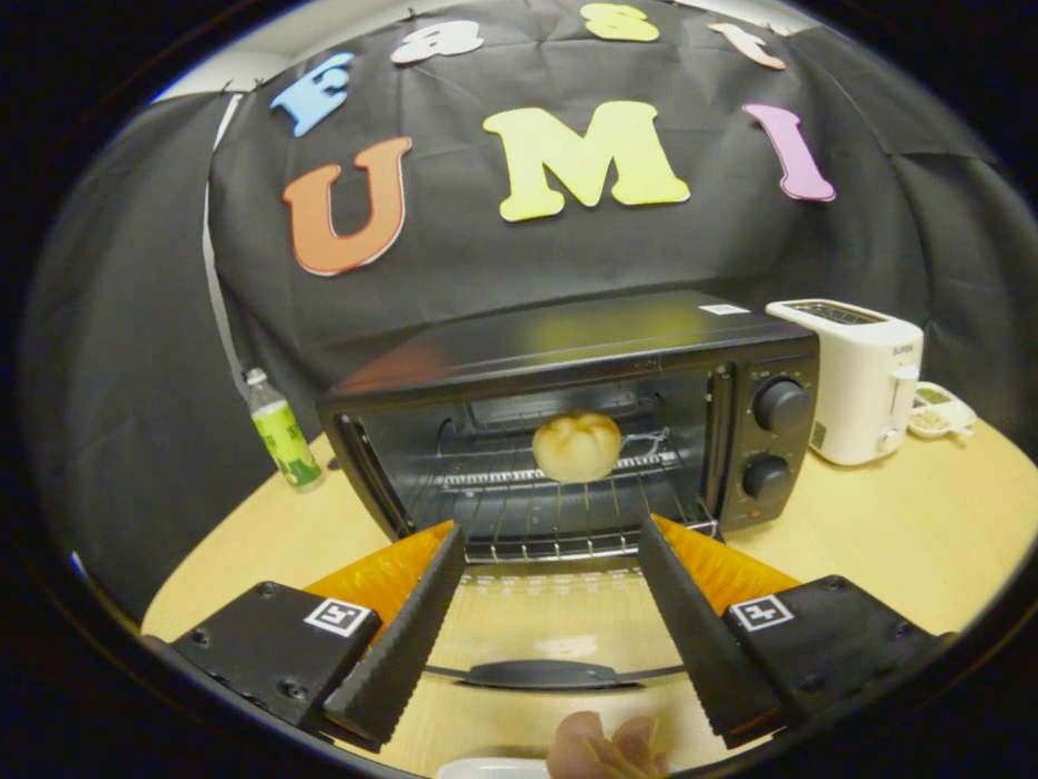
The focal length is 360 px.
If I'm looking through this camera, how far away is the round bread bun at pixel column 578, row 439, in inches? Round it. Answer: Looks like 10 inches.
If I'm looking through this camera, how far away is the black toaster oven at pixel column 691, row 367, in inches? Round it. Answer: Looks like 7 inches.
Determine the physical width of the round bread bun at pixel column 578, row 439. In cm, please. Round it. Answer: I'd estimate 6 centimeters.
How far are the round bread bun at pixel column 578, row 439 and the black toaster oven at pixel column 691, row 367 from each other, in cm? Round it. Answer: approx 11 centimeters
